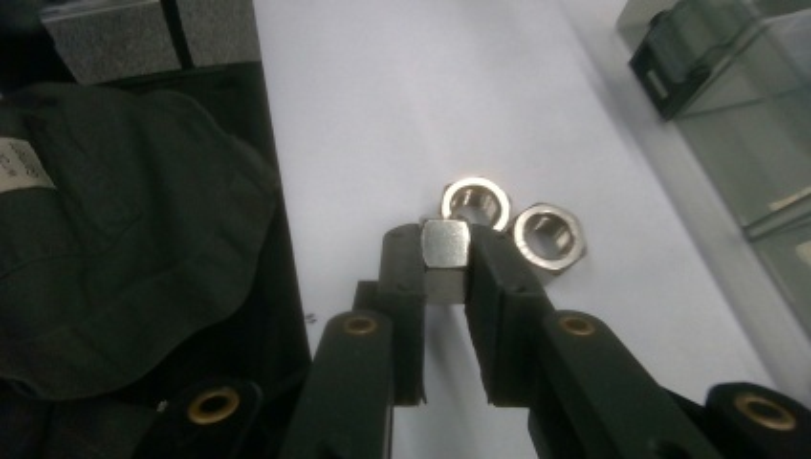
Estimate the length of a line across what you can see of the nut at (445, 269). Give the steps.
Real size: about 2.0 cm
Edges: (445, 220), (445, 303)
Size in the image = 303 - 220 = 83 px
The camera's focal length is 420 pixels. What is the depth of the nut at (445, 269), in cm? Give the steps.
Distance = focal length * real size / size in the image = 420 * 2.0 / 83 = 10.1 cm
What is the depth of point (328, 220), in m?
0.134
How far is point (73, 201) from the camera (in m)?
0.197
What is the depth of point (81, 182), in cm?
20.4
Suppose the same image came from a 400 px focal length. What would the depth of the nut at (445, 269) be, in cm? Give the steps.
Distance = focal length * real size / size in the image = 400 * 2.0 / 83 = 9.6 cm
